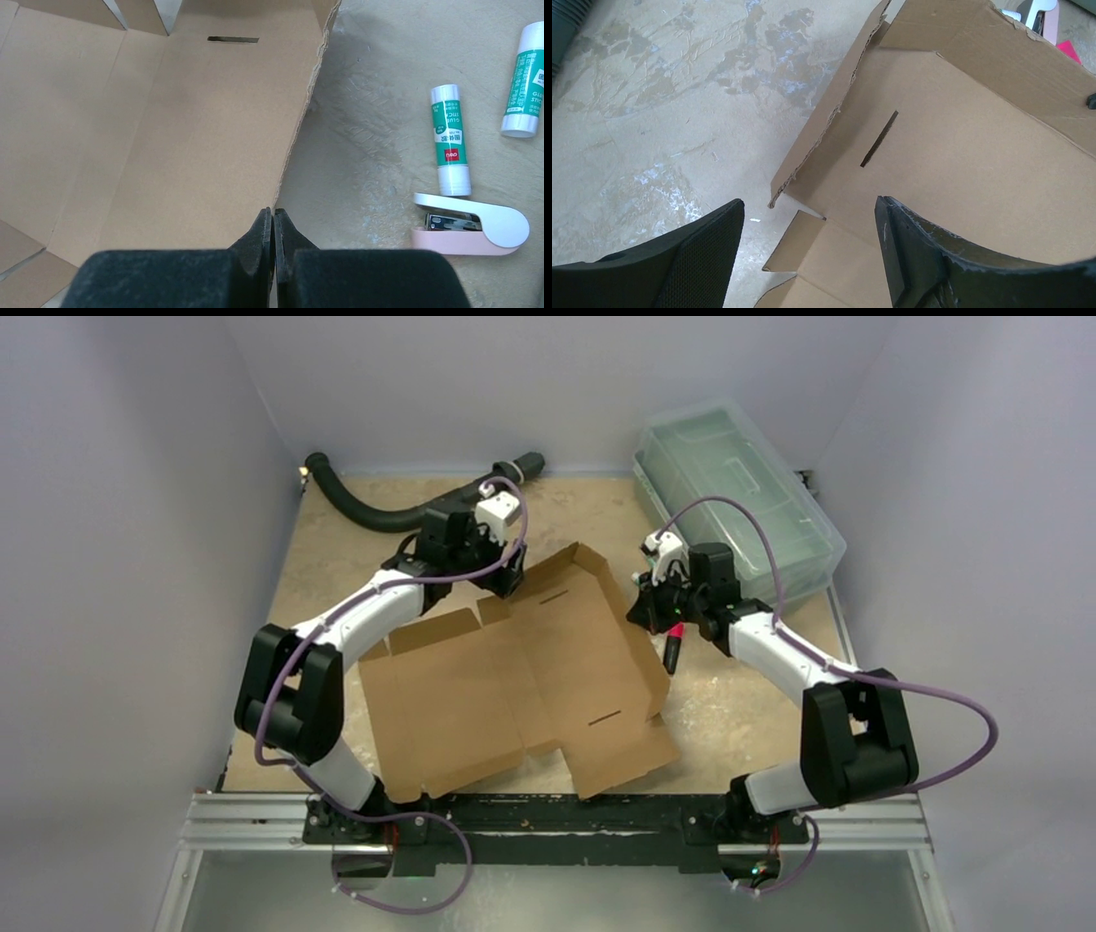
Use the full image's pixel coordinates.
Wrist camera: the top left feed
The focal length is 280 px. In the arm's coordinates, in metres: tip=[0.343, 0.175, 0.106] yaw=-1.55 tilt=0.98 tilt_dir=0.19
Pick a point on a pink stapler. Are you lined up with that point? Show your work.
Pink stapler: at (475, 225)
Where the gripper would land, going straight down: (301, 204)
Offset right in the picture ≈ 0.122 m
Offset up in the picture ≈ -0.014 m
Picture right, in the arm's axes = (cos(yaw), sin(yaw)) = (cos(-1.55), sin(-1.55)) = (0.021, -1.000)
Picture up, in the arm's axes = (-sin(yaw), cos(yaw)) = (1.000, 0.021)
Move = offset right × picture right + offset up × picture up = 0.122 × (0.021, -1.000) + (-0.014) × (1.000, 0.021) = (-0.011, -0.122) m
New position = tip + move = (0.343, 0.175) + (-0.011, -0.122) = (0.332, 0.053) m
Length of the move = √((-0.011)² + (-0.122)²) = 0.122 m
Lined up (within 0.02 m)? 0.122 ≥ 0.02, so no
